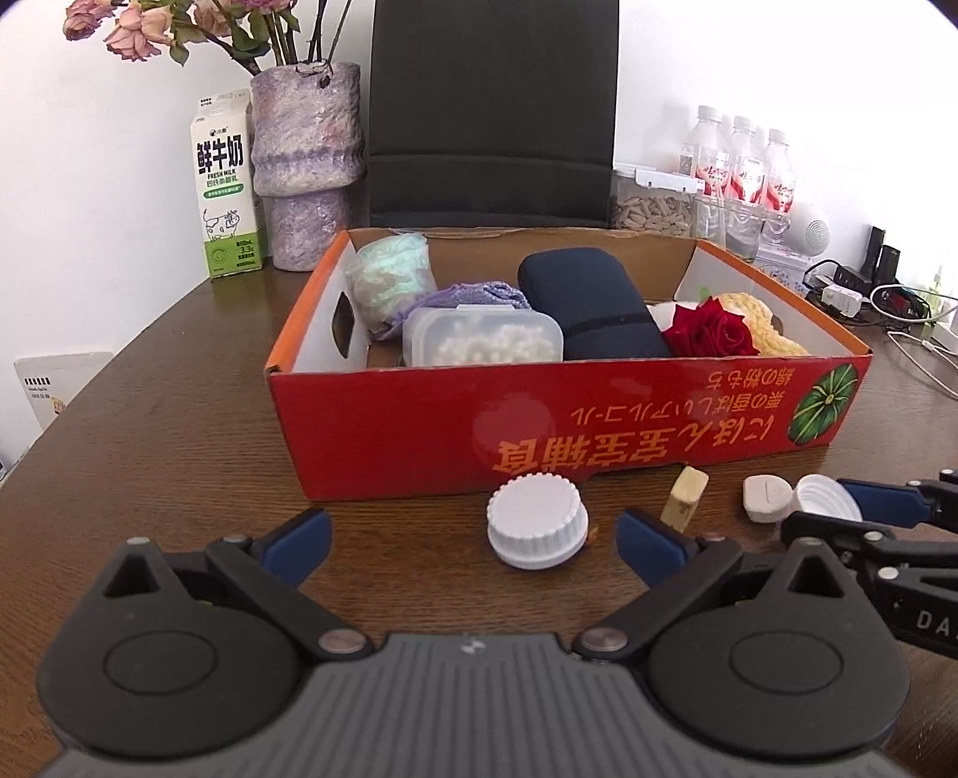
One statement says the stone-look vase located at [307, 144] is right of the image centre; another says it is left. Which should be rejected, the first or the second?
the first

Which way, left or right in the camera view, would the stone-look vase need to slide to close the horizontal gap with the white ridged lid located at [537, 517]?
right

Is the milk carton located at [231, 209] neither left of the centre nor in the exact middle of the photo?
no

